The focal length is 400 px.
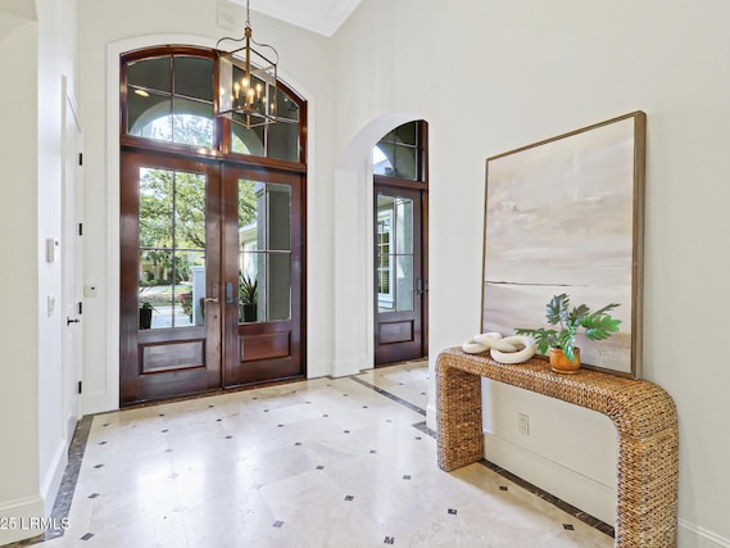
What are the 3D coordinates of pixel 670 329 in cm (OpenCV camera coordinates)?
(142, 26, 182)

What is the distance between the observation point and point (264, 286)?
4605 millimetres

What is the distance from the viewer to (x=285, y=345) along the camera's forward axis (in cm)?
474

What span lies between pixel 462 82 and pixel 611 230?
165 cm

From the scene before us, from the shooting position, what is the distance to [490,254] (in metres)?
2.71

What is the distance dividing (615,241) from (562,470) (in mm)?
1333

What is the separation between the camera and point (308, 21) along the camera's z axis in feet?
15.4

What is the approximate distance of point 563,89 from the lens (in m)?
2.28

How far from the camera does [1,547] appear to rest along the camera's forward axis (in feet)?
6.57

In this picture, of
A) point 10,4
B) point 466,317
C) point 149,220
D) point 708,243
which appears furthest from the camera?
point 149,220

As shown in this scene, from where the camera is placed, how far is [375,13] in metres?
4.09

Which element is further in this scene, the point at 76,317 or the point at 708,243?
the point at 76,317

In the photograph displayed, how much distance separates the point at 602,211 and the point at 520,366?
925 mm

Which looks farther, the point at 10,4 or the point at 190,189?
the point at 190,189

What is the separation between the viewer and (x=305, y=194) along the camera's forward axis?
4.80m

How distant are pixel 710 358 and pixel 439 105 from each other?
248cm

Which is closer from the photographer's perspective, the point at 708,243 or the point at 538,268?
the point at 708,243

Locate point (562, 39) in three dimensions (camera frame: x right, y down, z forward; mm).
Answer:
(1146, -1359, 2288)

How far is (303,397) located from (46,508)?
2.22 metres

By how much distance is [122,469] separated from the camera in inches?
107

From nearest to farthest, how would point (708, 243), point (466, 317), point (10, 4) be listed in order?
point (708, 243)
point (10, 4)
point (466, 317)

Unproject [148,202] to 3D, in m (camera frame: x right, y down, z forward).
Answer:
(-2.12, -0.71, 4.03)

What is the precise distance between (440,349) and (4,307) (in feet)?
8.87
